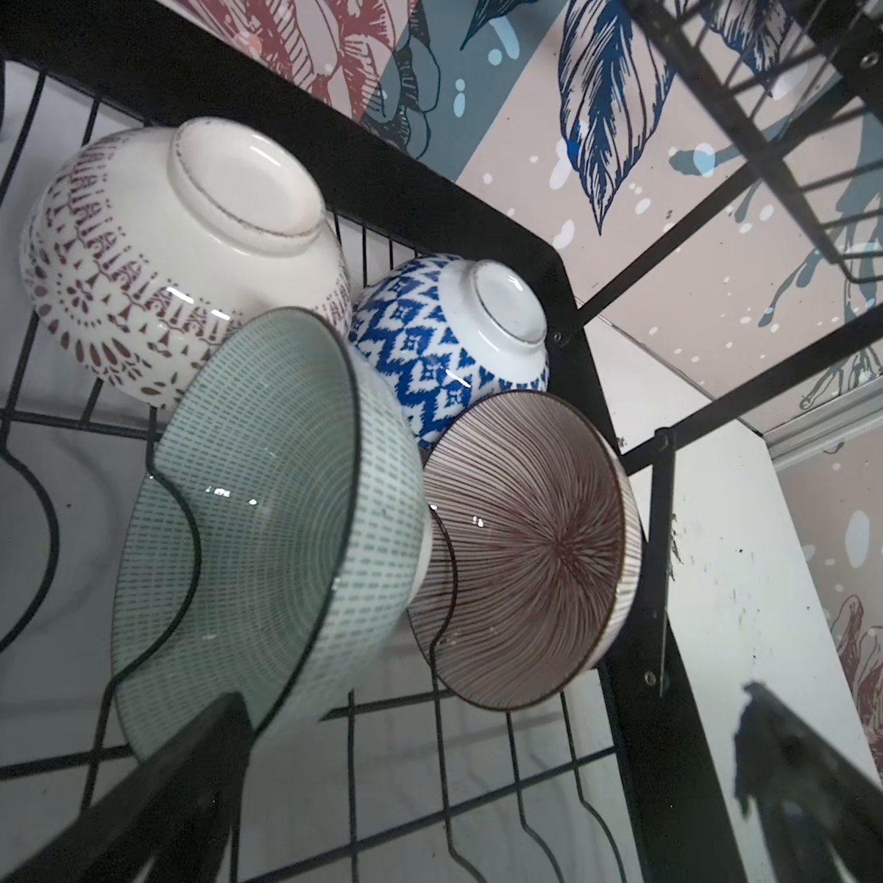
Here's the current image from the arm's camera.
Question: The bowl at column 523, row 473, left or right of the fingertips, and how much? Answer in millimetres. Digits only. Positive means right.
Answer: 15

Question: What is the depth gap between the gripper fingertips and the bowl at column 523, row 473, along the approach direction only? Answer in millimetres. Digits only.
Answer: 144

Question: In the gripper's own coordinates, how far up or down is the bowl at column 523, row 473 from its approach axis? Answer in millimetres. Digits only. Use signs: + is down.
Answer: 36

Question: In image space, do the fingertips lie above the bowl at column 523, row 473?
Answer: no

